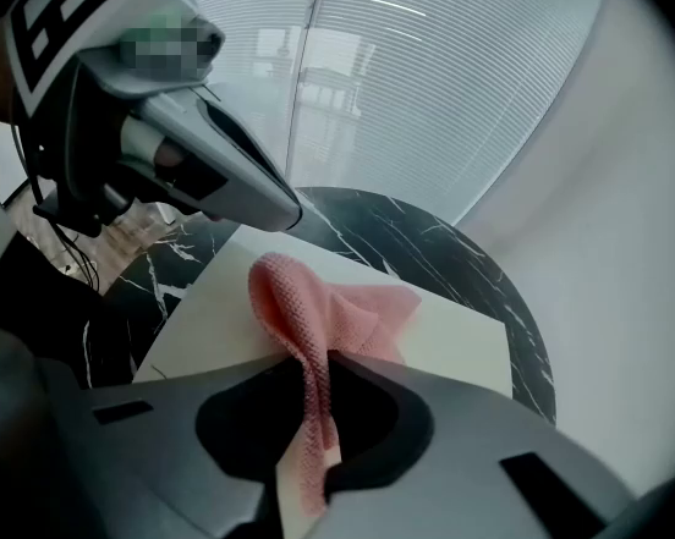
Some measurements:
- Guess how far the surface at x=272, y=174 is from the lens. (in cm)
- 10.5 cm.
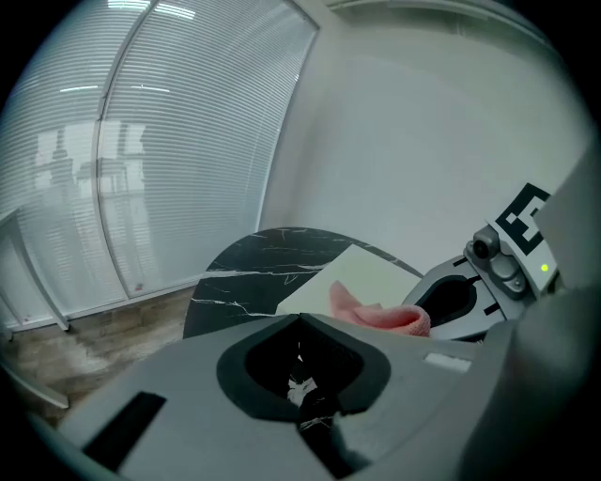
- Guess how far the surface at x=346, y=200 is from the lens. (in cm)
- 97.6 cm.
